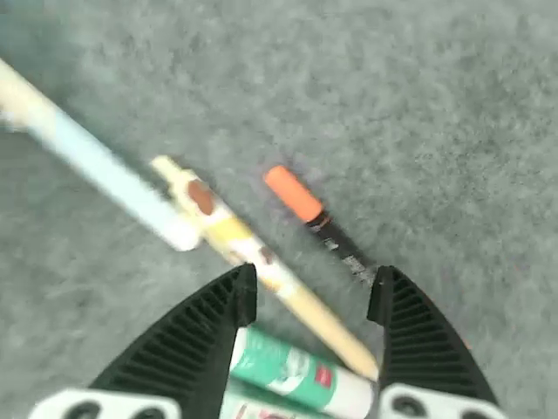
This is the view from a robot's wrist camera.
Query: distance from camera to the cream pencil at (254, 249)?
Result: 7.1 inches
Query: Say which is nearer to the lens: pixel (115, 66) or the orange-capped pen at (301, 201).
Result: pixel (115, 66)
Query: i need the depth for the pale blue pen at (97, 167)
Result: 6.3 inches
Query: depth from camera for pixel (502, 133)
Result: 7.4 inches
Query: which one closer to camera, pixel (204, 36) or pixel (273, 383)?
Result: pixel (204, 36)
